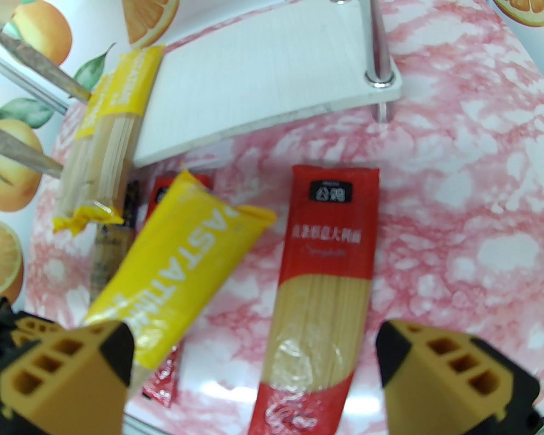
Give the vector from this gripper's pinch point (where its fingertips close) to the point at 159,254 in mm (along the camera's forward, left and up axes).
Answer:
(101, 70, 15)

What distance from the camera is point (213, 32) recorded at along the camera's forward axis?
354mm

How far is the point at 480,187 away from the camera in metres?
0.21

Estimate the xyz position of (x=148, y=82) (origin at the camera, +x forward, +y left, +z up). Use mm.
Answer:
(358, 153, 177)

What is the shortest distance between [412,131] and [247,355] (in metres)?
0.29

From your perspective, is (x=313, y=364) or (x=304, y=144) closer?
(x=313, y=364)

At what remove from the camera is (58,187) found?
1.101 ft

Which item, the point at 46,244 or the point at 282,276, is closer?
the point at 282,276

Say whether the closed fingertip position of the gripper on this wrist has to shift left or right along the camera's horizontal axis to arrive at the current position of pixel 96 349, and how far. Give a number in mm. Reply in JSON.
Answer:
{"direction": "left", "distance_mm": 50}

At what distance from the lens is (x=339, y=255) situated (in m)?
0.23

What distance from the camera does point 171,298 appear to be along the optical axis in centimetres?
18.5

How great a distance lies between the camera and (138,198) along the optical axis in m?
0.39

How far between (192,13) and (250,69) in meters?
0.34

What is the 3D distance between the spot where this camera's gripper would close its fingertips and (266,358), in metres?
0.16

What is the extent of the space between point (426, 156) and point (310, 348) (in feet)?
0.71

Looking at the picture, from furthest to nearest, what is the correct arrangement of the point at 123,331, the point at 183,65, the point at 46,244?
1. the point at 46,244
2. the point at 183,65
3. the point at 123,331

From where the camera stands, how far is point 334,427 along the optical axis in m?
0.19

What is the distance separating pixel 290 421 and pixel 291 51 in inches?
14.71

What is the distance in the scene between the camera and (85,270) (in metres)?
0.41

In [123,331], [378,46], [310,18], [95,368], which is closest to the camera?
[95,368]

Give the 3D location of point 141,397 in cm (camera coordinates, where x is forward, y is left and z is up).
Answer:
(29.3, 15.6, -26.3)

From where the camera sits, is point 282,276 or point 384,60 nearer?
point 384,60

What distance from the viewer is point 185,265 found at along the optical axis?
0.19 metres

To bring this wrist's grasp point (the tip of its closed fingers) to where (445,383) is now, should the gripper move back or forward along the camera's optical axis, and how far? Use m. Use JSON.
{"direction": "back", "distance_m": 0.043}

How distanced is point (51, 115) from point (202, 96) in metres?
0.75

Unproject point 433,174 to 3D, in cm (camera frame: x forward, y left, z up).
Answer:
(23.9, -17.8, 3.1)

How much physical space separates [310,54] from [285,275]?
225 mm
